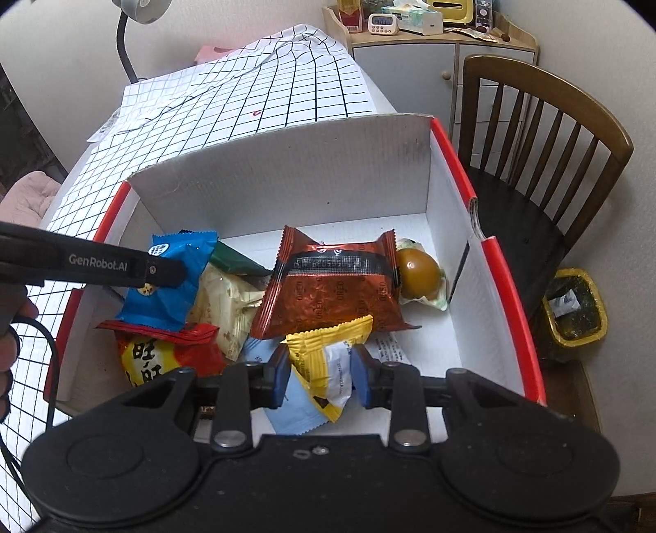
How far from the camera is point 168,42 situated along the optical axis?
0.710m

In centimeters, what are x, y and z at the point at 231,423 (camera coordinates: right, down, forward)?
(-2.1, 3.2, 6.1)

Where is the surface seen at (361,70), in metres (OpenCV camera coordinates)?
(0.078, -0.428, 0.515)

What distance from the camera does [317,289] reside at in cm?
19.0

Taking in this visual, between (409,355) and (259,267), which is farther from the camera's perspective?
(259,267)

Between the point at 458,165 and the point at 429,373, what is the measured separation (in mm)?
145

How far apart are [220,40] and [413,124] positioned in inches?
38.41

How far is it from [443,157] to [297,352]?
0.517 feet

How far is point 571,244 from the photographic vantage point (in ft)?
1.917

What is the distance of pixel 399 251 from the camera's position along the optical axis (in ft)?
0.720

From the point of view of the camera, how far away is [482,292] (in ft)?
0.495

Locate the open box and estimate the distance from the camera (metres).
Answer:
(286, 172), 0.250 metres

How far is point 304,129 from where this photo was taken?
0.218 meters

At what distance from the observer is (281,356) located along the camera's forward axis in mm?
116

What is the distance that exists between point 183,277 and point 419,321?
178mm

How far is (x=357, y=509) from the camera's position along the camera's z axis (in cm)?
3.9

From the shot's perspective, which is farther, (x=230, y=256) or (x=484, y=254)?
(x=230, y=256)

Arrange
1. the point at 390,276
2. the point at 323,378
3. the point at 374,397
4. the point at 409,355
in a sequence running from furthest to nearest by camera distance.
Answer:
the point at 409,355
the point at 390,276
the point at 323,378
the point at 374,397
